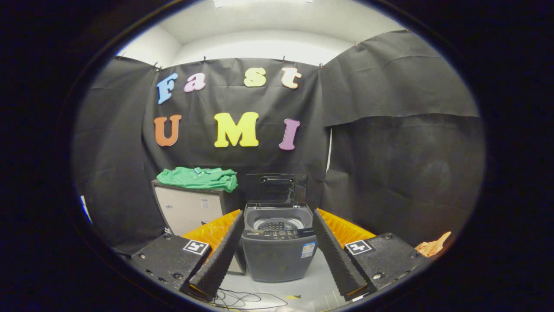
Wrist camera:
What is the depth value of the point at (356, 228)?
The point at (356, 228) sits about 3.7 inches away.
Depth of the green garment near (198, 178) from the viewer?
It's about 21.6 inches away.
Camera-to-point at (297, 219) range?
Its depth is about 28.8 inches.
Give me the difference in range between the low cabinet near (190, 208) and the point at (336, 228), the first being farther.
14.7 inches, approximately.
